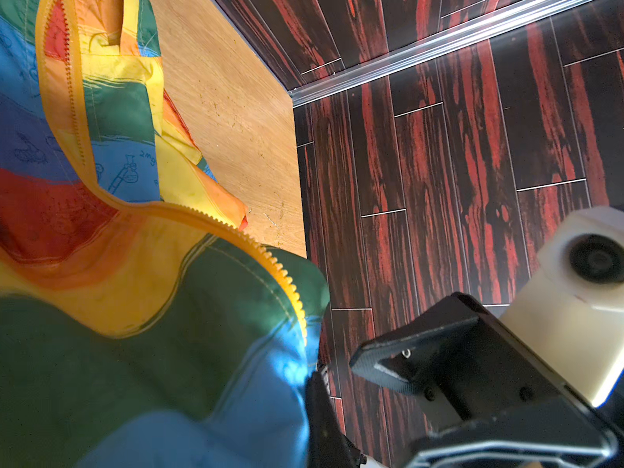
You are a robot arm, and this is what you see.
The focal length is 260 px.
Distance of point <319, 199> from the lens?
75.2 centimeters
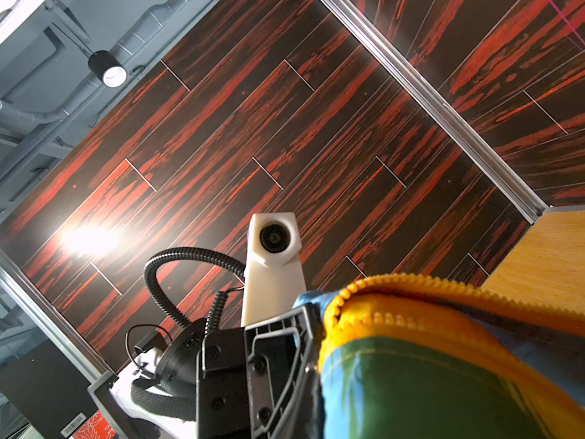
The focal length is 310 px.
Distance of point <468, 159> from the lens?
76.2 centimeters
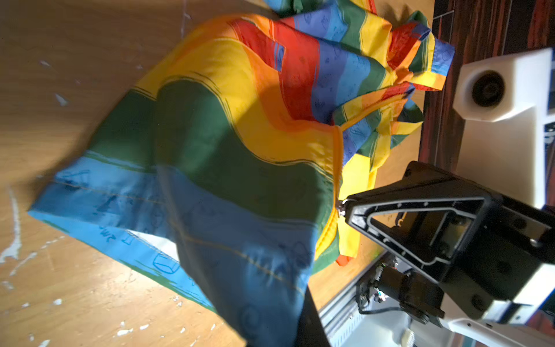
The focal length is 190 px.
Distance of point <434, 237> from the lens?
13.2 centimeters
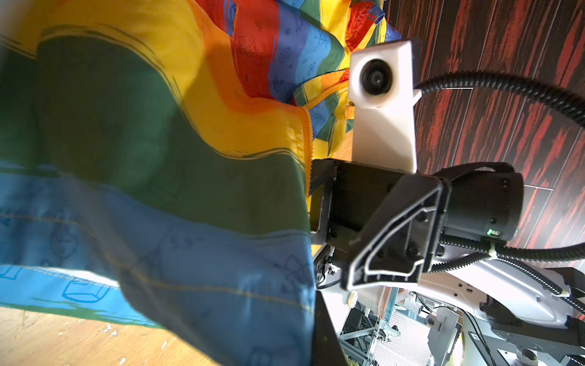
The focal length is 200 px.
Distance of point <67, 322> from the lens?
14.3 centimeters
